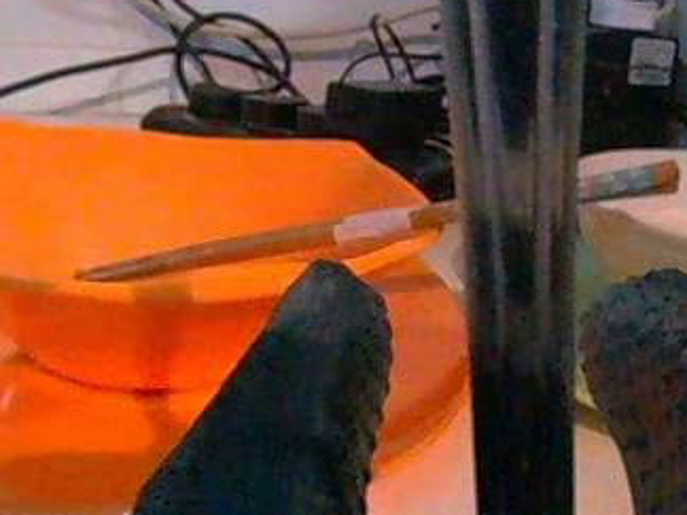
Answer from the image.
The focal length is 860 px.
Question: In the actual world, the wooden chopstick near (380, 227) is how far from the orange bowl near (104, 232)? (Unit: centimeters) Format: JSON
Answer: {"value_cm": 12.6}

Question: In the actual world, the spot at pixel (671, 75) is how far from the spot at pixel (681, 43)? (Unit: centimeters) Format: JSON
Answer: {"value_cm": 5.9}

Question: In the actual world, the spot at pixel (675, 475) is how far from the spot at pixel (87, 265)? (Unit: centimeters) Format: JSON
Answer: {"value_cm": 29.1}

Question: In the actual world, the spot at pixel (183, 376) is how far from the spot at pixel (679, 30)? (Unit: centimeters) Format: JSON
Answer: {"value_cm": 53.8}

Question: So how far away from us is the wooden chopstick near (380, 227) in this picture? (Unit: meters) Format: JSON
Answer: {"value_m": 0.274}

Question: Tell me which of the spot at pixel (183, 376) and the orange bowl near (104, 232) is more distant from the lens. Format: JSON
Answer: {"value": "orange bowl near (104, 232)"}

